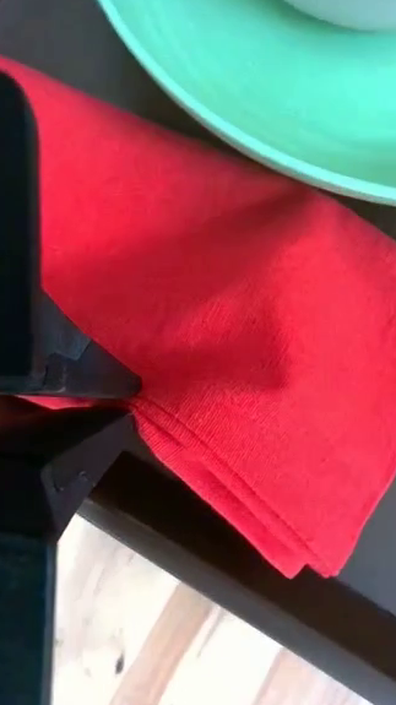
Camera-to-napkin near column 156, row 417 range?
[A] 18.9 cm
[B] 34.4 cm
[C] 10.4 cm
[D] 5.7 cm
C
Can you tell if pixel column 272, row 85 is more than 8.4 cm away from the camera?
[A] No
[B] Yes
B
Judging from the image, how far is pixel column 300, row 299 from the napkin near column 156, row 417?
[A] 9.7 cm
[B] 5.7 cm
B
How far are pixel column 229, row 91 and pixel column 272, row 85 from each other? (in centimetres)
1.6 cm
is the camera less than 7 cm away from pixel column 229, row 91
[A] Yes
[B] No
B
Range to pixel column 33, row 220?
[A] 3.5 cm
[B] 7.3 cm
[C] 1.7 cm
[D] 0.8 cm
A
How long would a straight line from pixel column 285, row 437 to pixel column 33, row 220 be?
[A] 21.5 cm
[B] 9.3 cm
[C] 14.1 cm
B
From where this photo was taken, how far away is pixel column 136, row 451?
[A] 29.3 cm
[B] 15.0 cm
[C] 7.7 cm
B
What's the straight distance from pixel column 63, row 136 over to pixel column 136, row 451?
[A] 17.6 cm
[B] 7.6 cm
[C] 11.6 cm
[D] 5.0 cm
C
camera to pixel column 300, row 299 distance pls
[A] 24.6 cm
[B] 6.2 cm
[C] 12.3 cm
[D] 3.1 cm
C
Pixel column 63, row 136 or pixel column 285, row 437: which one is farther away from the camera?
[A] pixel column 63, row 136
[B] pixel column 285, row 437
A
